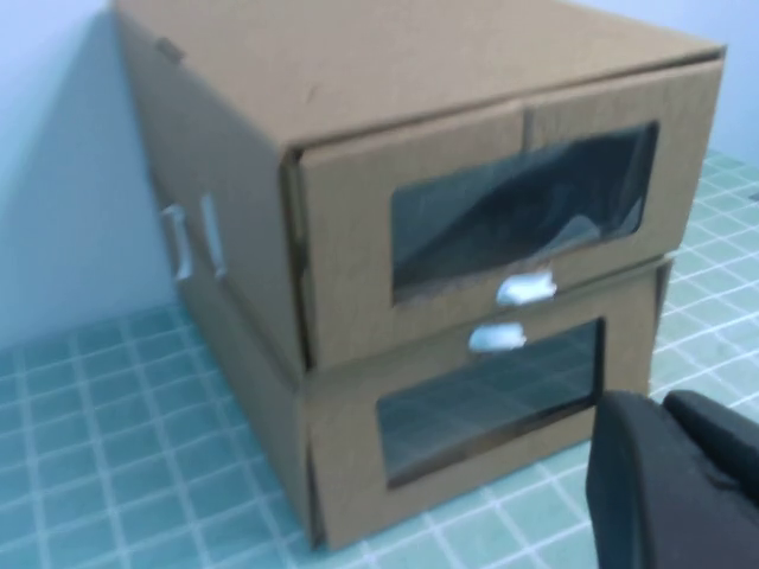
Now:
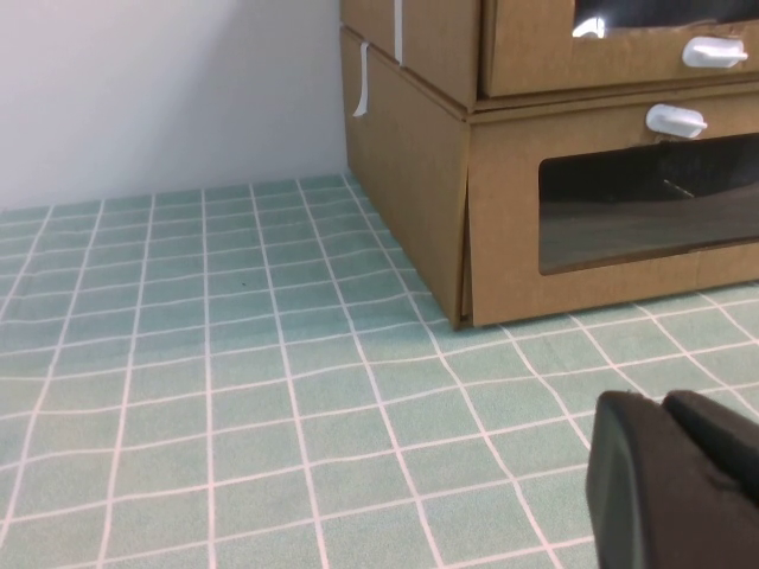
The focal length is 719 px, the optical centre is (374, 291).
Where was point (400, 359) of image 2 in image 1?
out of view
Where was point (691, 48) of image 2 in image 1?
[504, 291]
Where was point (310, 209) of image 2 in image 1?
[141, 371]
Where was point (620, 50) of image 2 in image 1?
[438, 309]
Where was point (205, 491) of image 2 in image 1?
out of view
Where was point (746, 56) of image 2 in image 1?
[555, 288]
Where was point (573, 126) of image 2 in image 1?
[403, 367]
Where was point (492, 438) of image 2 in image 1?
out of view
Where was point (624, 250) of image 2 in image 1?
[463, 444]
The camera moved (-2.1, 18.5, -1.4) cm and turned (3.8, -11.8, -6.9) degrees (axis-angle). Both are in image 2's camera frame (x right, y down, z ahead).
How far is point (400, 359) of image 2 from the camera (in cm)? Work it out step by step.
Match in image 1: out of view, so can't triangulate
Depth by eye ~ 47.5 cm
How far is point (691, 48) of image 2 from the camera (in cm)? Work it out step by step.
Match in image 1: (504, 291)
Lens distortion: small
With the camera's turn undone = (504, 291) rotated by (-3.8, 11.8, 6.9) degrees = (662, 366)
Parallax in y = 366 - 48 = 318 px
Pixels from centre = 366 - 291 = 75 px
Depth = (focal length * move down - pixels from centre * move ahead) / parallax = (719 * 18.5 - 75 * (-1.4)) / 318 = (13301.5 - (-105)) / 318 = 13406.5 / 318 = 42.2 cm
